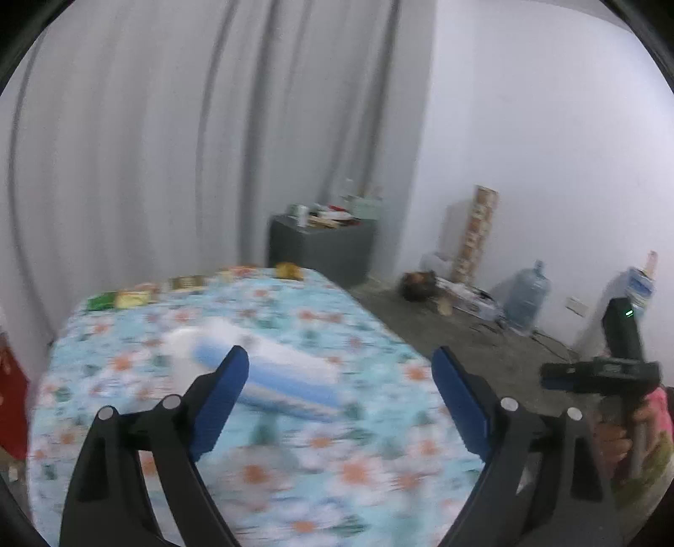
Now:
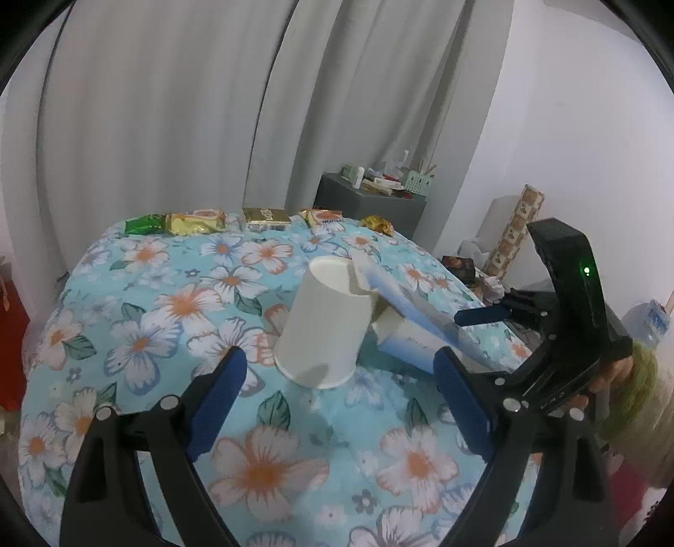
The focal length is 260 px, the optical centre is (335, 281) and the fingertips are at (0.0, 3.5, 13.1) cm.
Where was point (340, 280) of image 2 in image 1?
[186, 347]
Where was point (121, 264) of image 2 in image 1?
[84, 337]
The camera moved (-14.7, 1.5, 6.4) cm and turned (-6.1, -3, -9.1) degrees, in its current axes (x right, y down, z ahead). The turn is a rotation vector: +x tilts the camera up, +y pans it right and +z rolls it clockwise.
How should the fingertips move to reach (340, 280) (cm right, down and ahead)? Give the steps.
In image 1: (186, 347)
Lens distortion: too large to triangulate
Depth by eye ≈ 16.8 cm
Right of the camera = (x − centre x) × depth ÷ focal length = (340 − 335) × 16.8 ÷ 260 = 0.3 cm
Down from the camera = (y − centre y) × depth ÷ focal length = (280 − 281) × 16.8 ÷ 260 = -0.1 cm
From the fingertips = (right, down, depth) − fingertips = (0.3, -0.1, 16.8) − (0.0, 3.5, 13.1) = (0.3, -3.6, 3.7) cm
Between the fingers? no
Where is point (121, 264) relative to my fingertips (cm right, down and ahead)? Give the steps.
In image 1: (84, 337)
Lens distortion: too large to triangulate
Depth by eye ≈ 22.1 cm
Right of the camera ≈ -24.5 cm
Down from the camera ≈ -1.9 cm
From the fingertips = (right, down, depth) − fingertips = (-24.5, -1.9, 22.1) − (0.0, 3.5, 13.1) = (-24.5, -5.4, 9.0) cm
Between the fingers? no
